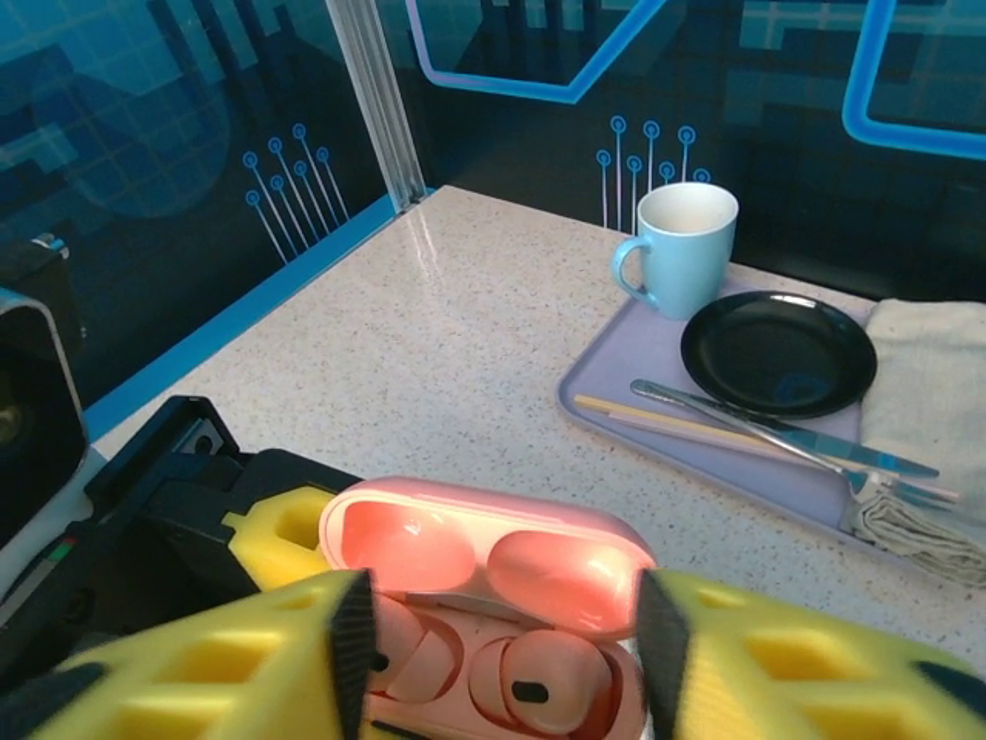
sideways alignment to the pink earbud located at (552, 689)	Right 0.008 m.
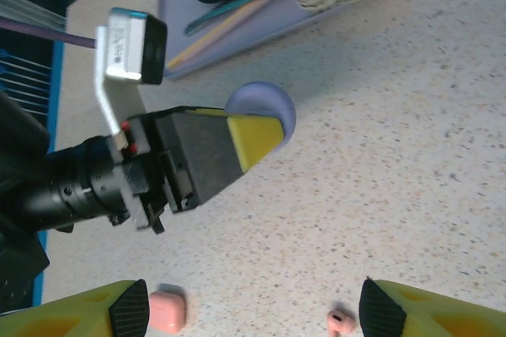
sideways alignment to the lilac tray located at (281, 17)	Right 0.032 m.
